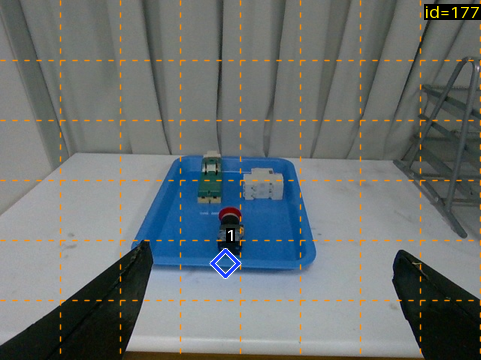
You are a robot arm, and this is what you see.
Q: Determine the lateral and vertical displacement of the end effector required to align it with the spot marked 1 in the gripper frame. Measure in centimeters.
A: About 3 cm to the left and 23 cm down.
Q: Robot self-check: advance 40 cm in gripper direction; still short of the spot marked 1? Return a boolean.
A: false
